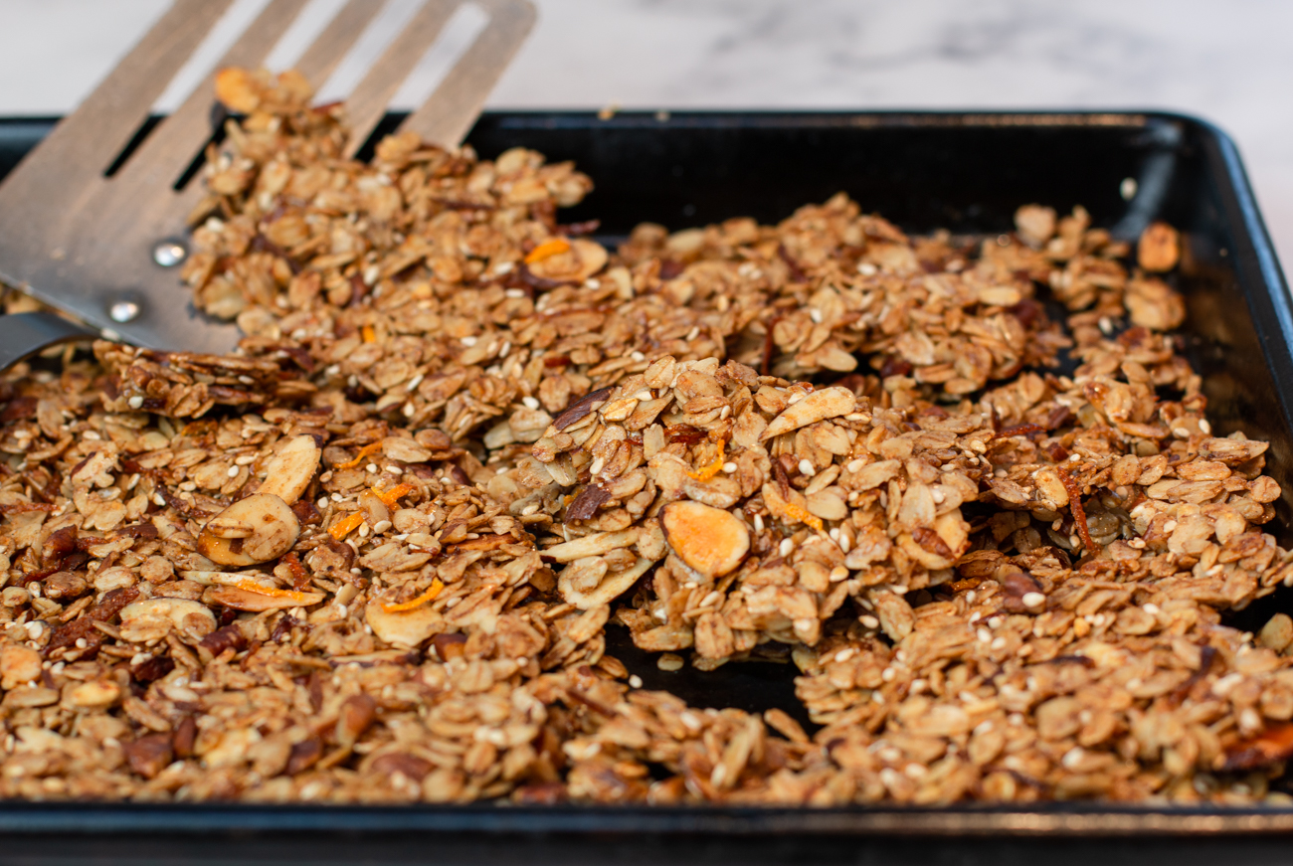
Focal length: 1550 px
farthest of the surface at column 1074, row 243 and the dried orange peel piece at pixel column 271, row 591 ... the surface at column 1074, row 243
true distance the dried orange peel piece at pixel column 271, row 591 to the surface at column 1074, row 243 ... 22.1 centimeters
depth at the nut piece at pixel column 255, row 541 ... 29.8 centimeters
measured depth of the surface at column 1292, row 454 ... 30.4 centimeters
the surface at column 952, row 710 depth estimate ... 26.5 centimeters
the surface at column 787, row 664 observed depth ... 29.5 centimeters
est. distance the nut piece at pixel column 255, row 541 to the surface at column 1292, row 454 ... 20.3 centimeters
